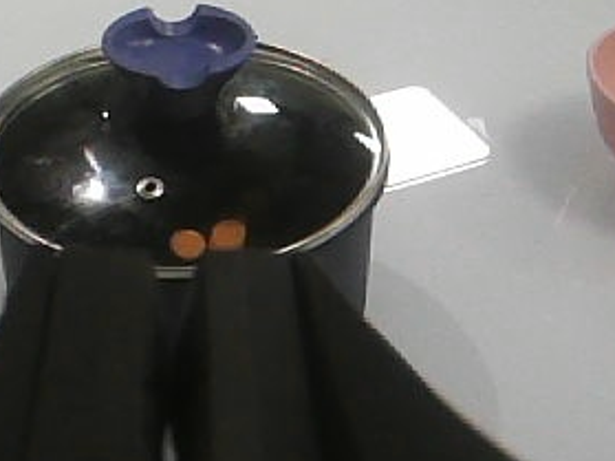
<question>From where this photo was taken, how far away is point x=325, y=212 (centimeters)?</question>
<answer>roughly 41.7 centimeters</answer>
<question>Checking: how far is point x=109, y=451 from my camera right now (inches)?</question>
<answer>roughly 3.3 inches</answer>
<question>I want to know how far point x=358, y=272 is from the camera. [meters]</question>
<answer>roughly 0.446 meters</answer>
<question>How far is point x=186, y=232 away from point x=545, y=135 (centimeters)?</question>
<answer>roughly 27.8 centimeters</answer>
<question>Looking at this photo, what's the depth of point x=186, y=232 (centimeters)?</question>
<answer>roughly 40.1 centimeters</answer>
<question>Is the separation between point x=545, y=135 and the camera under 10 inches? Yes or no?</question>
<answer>no</answer>
